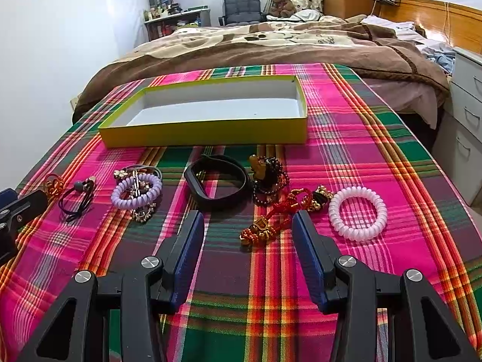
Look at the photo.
> Considering the gripper fingers open to 4 centimetres, is the black wristband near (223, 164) too wide to fit between them? Reply YES or NO.
YES
> Quick one: is the black wristband closer to the lens than the yellow box near (263, 109), or farther?
closer
> Compared to the black wristband, is the yellow box near (263, 109) down or up on screen?
up
